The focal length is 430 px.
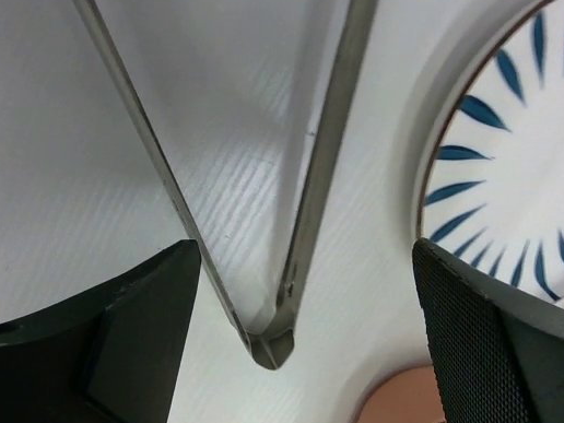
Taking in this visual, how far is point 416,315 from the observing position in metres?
0.262

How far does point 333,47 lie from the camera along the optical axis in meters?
0.168

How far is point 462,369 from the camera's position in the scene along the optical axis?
101mm

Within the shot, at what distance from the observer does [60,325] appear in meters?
0.079

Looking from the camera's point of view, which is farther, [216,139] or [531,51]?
[531,51]

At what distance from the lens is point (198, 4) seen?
0.145m

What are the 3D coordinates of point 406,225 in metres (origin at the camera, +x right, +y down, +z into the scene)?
(0.066, 0.007, 0.224)

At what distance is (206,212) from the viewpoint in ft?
0.595

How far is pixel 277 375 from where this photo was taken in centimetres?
24.1

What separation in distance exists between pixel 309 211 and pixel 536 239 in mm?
162

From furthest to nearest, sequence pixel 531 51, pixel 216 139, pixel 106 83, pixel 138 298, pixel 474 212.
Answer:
pixel 474 212, pixel 531 51, pixel 216 139, pixel 106 83, pixel 138 298

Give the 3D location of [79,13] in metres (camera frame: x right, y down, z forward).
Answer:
(-0.064, -0.063, 0.134)

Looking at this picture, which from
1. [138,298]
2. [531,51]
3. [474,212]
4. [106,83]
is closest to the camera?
[138,298]

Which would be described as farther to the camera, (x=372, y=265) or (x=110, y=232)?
(x=372, y=265)

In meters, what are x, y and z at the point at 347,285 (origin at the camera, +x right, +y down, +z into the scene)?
(0.035, 0.040, 0.229)

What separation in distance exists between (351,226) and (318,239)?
0.018 meters

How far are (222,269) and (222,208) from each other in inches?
1.22

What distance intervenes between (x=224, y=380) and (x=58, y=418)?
16.7 cm

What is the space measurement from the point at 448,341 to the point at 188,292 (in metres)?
0.079

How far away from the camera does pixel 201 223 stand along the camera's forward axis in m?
0.183

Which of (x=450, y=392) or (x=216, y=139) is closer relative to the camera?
(x=450, y=392)

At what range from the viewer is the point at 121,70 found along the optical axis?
146mm

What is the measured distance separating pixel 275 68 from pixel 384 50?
1.92 inches
